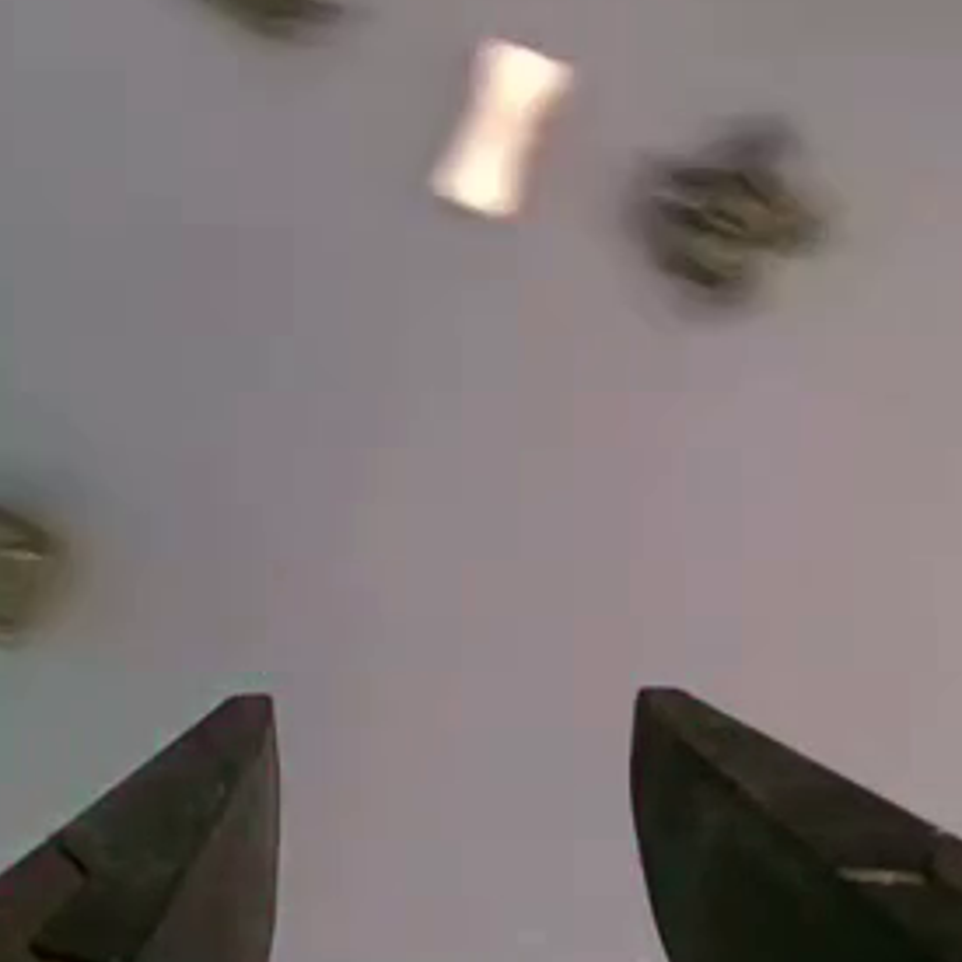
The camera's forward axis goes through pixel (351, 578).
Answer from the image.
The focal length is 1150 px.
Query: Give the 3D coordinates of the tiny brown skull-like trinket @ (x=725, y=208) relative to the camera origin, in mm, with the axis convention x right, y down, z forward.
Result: (62, -59, 184)
